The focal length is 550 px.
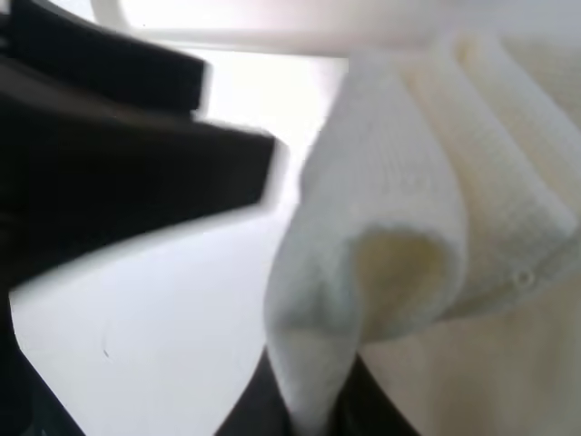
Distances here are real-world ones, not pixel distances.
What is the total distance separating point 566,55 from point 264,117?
0.436ft

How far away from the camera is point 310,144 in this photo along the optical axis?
23.1 cm

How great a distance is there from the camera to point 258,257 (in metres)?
0.27

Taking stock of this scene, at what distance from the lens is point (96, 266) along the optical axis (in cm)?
45.7

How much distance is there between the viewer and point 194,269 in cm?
32.7

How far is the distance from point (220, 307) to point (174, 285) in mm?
53

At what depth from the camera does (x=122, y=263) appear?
0.41 m

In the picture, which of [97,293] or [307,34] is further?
[97,293]

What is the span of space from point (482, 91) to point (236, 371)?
8.20 inches

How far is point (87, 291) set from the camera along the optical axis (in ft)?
1.60

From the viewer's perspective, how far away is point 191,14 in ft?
0.91

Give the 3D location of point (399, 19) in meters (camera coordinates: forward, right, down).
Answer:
(0.185, 0.036, -0.066)

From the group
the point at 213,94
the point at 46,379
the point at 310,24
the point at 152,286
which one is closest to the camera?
the point at 310,24

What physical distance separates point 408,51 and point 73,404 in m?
0.57

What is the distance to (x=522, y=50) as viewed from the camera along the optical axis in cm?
16.0

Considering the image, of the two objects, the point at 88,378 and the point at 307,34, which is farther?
the point at 88,378

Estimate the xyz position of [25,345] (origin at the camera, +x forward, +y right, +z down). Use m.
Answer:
(0.729, -0.348, 0.165)

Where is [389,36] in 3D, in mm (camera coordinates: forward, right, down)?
(189, 33, -62)

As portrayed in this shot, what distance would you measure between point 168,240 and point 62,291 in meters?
0.25

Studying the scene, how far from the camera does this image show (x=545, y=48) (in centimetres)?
15.4

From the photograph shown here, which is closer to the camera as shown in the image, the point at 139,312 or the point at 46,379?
the point at 139,312

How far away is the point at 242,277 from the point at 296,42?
0.404 feet

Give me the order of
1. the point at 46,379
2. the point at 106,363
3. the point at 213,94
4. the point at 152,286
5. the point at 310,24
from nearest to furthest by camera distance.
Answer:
the point at 310,24 < the point at 213,94 < the point at 152,286 < the point at 106,363 < the point at 46,379
